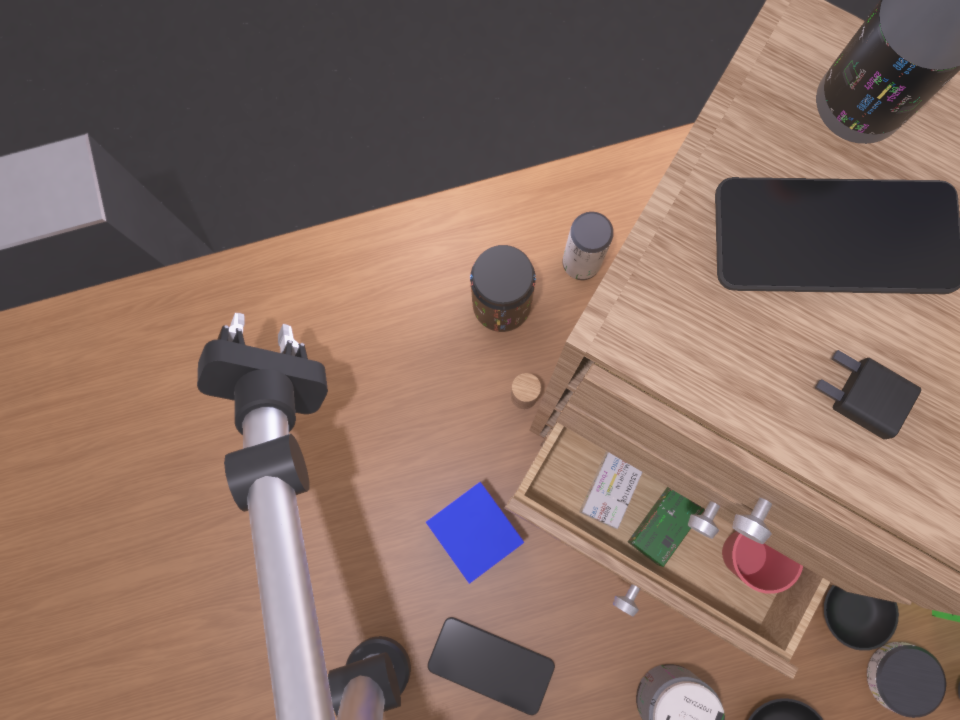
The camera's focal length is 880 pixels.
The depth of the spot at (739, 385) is 56.3 cm.
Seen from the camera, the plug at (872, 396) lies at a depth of 54.1 cm.
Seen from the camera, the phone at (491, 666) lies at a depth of 110.2 cm.
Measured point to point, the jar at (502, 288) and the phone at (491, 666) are 47.5 cm apart.
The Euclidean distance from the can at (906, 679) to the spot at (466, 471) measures 59.6 cm.
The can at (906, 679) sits 106.6 cm from the camera.
